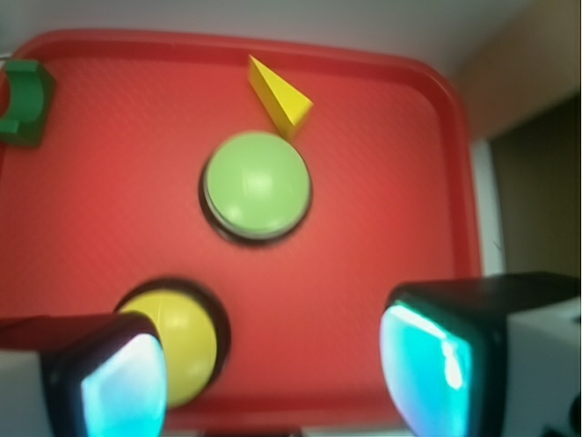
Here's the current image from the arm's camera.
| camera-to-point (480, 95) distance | 0.232 m |
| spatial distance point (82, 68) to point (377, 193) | 0.272 m |
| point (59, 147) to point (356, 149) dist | 0.244 m |
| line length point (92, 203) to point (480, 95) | 0.322 m |
